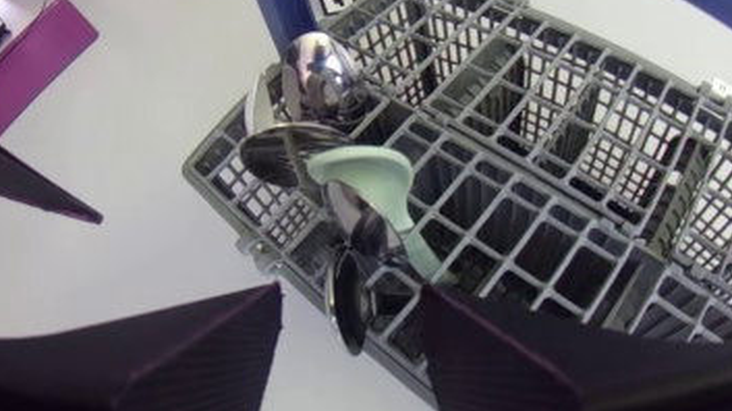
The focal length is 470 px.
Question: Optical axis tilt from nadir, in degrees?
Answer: 31

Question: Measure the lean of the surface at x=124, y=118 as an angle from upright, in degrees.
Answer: 90

